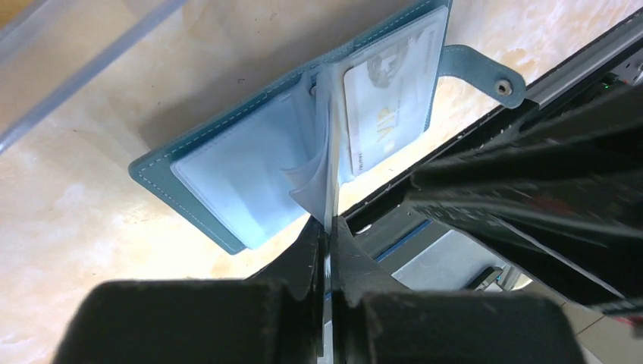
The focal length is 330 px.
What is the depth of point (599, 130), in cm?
9.7
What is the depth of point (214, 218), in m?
0.145
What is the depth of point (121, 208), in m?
0.146
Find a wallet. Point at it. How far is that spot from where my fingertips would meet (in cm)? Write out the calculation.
Where the fingertips would meet: at (326, 224), depth ~ 14.9 cm
Wallet: at (255, 170), depth ~ 13.7 cm
Forward = object depth - fingertip depth = 13.7 - 14.9 = -1.2 cm
Right of the fingertips ~ -3.0 cm
Down from the fingertips ~ -2.4 cm
Distance = sqrt(forward**2 + right**2 + down**2) = sqrt((-1.2)**2 + (-3.0)**2 + (-2.4)**2) = 4.0 cm
